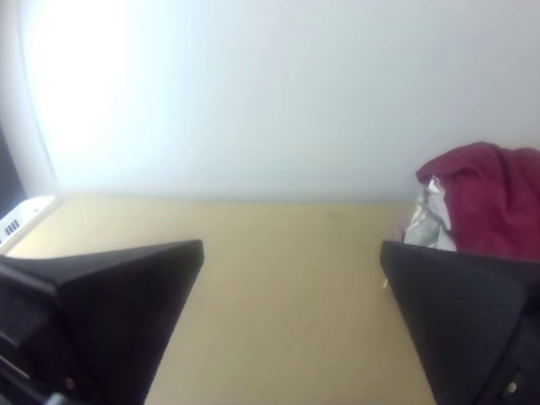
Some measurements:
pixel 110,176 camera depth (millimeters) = 939
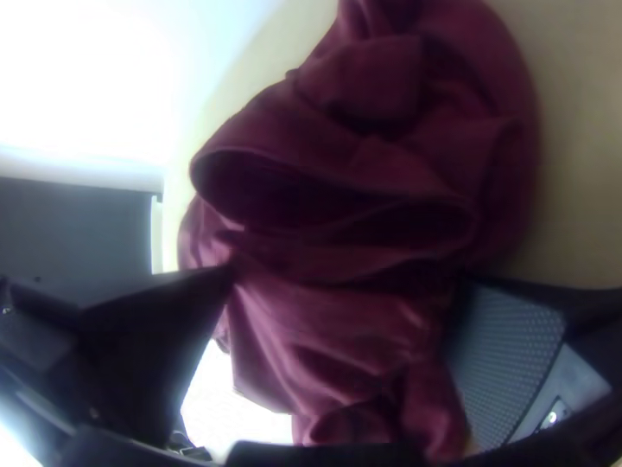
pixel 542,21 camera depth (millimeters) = 54
